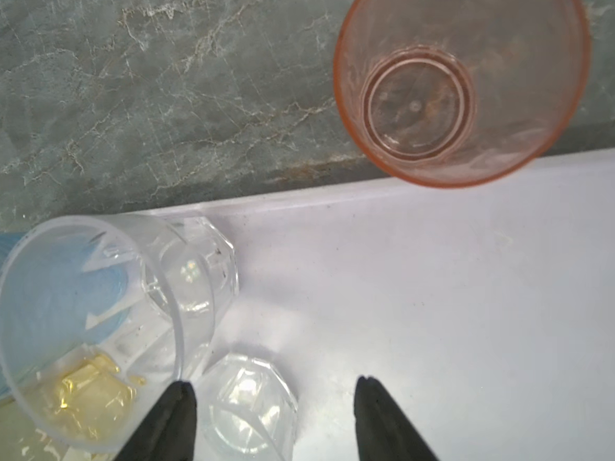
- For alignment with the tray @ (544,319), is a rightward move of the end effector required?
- Yes.
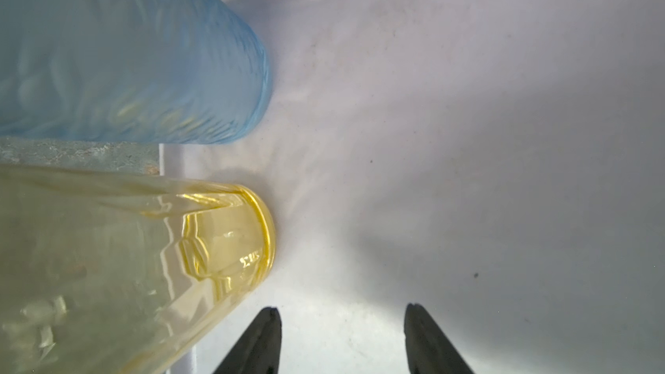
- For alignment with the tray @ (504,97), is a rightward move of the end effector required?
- Yes.
